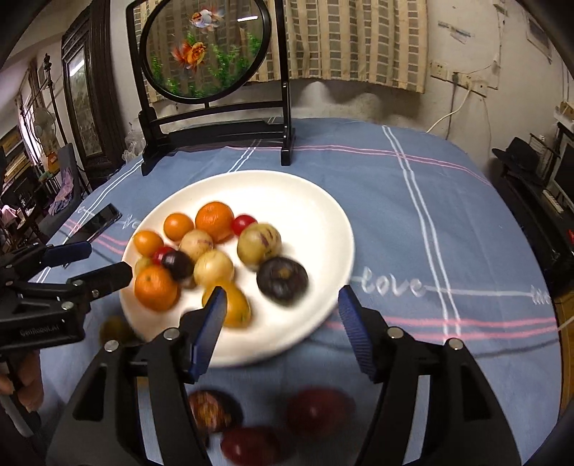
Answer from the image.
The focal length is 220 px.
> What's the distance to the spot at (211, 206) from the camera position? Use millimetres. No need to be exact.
Roughly 232 millimeters
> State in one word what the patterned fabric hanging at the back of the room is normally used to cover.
Window
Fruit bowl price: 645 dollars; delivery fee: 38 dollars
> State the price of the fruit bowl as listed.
645 dollars
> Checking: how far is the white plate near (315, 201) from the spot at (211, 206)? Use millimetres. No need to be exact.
Roughly 119 millimeters
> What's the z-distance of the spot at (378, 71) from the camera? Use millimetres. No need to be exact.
Roughly 602 millimeters
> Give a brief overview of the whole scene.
A table covered with a blue striped cloth holds a large white dish of assorted round fruits, with more fruits lying on the cloth nearby. A round fish picture in a black stand is behind the dish, in front of a patterned curtain. Black gripper parts reach in from the left and bottom of the view.
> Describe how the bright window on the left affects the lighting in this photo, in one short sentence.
The window area is bright, while the gripper and the dark furniture near the edges look much darker.
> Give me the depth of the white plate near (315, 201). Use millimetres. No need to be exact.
Roughly 254 millimeters
